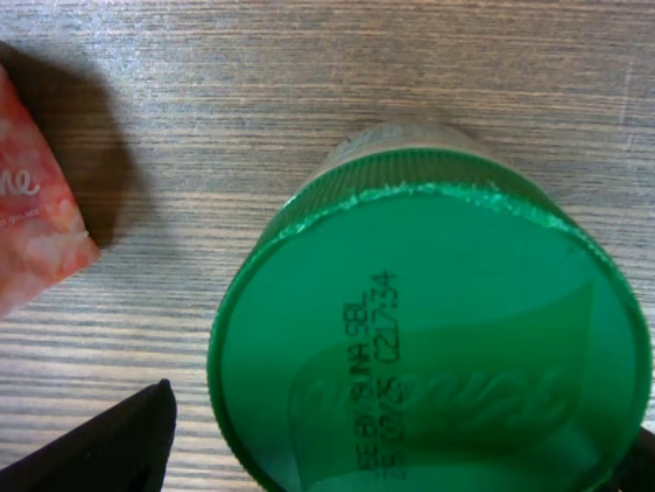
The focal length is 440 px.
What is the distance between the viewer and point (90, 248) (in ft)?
0.51

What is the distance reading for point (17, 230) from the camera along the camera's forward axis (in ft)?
0.43

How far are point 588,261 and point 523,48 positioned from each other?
3.40 inches

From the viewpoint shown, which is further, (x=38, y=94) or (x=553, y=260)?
(x=38, y=94)

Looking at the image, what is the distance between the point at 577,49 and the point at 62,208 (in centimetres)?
16.1

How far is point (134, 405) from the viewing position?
8.3 cm

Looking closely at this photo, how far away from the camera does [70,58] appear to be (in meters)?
0.14

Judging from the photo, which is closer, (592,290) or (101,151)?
(592,290)

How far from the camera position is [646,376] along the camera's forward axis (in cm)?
6.1

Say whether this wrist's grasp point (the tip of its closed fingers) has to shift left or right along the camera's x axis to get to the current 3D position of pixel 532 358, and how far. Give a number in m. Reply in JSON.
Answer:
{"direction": "right", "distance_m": 0.023}

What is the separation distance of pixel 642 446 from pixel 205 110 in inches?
5.29

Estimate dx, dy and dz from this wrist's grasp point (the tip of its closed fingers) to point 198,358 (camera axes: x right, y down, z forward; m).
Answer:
(-0.056, 0.008, 0.078)

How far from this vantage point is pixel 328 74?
12.9 cm

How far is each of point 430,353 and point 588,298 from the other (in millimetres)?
24

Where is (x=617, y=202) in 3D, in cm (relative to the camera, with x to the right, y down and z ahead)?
(9.0, -1.3, 13.0)

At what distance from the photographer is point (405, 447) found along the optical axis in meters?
0.07

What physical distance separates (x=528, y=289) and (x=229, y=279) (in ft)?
0.38

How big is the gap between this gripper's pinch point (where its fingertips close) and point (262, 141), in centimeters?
8.5

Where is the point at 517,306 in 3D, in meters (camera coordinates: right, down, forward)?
(0.027, 0.009, 0.061)

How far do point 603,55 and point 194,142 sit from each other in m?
0.12

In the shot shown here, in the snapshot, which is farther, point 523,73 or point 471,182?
point 523,73

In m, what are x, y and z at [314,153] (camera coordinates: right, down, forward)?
(-0.004, -0.029, 0.138)

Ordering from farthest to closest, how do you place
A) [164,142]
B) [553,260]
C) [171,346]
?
[171,346] → [164,142] → [553,260]

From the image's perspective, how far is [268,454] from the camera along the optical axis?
2.90 inches

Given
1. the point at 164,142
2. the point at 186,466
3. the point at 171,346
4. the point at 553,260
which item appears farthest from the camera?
the point at 186,466

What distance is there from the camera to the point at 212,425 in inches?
7.25

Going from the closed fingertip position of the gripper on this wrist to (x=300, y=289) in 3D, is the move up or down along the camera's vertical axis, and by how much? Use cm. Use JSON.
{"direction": "up", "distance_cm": 2.8}
